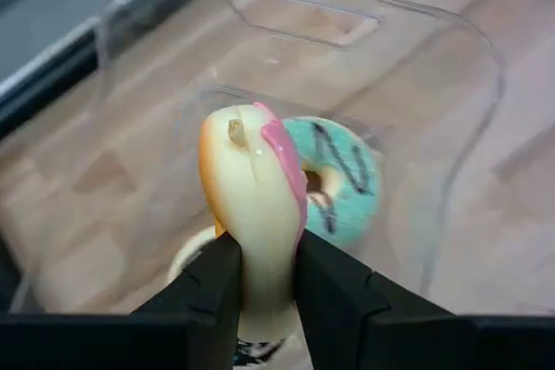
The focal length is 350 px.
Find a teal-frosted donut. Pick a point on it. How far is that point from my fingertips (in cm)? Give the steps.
Where the fingertips would meet: at (268, 239), depth ~ 11.0 cm
Teal-frosted donut: at (343, 186), depth ~ 19.6 cm
Ahead = object depth - fingertip depth = 19.6 - 11.0 = 8.6 cm
Right of the fingertips ~ 5.0 cm
Down from the fingertips ~ -1.5 cm
Total distance = sqrt(ahead**2 + right**2 + down**2) = sqrt(8.6**2 + 5.0**2 + (-1.5)**2) = 10.1 cm
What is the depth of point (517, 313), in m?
0.208
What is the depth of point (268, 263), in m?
0.087
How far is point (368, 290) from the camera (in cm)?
6.5
